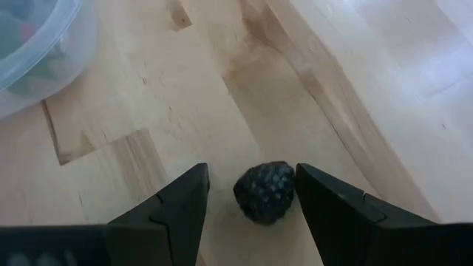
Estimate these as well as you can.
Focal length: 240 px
> Tell the distance of the fingers tips to the blackberry at 263,188. Give it in m. Use a full sentence.
The straight-line distance between the gripper tips and the blackberry at 263,188 is 0.014m.
